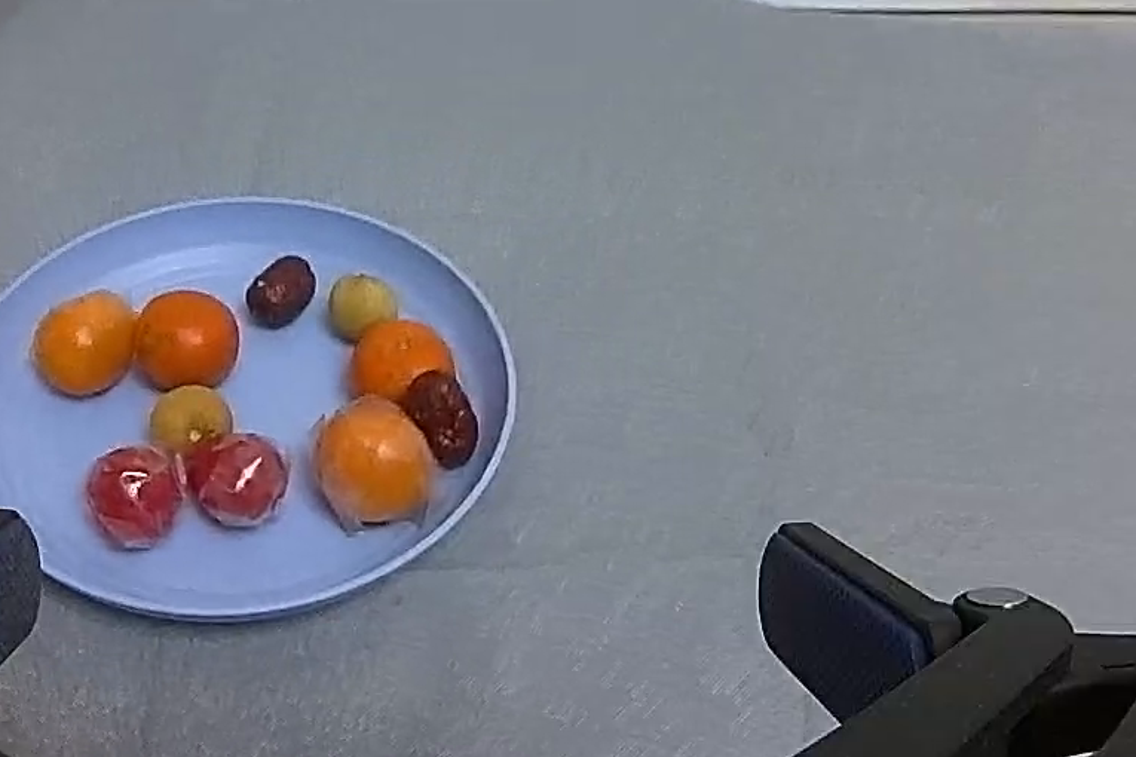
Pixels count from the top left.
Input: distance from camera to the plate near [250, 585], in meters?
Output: That's 0.342 m.
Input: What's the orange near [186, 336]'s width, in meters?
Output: Best guess: 0.038 m.
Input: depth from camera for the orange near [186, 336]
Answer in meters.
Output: I'd say 0.388 m.
